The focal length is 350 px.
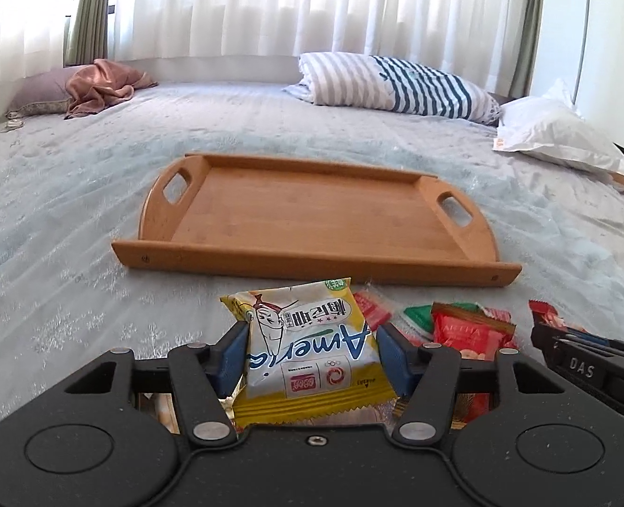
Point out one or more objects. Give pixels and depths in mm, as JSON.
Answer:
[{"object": "yellow snack packet", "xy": [310, 357], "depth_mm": 139}]

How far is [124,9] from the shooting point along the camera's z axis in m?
1.214

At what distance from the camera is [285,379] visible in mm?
134

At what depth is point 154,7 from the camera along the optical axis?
125.3 centimetres

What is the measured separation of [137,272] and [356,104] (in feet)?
3.564

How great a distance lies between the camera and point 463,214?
1.372ft

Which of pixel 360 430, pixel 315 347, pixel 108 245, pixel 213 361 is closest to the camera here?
pixel 360 430

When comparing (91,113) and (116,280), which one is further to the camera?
(91,113)

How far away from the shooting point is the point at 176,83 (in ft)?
4.839

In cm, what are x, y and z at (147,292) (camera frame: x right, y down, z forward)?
(-12.7, 3.0, 25.0)

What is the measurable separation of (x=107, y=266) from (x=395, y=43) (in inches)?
67.58

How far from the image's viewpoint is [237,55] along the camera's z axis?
4.793 ft

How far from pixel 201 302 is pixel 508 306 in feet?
0.861

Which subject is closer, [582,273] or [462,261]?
[462,261]

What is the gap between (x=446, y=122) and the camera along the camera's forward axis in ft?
3.902

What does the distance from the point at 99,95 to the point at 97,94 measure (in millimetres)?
11

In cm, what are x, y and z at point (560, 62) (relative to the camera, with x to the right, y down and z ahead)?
(117.8, -89.8, 116.9)

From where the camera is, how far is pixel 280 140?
56.7cm
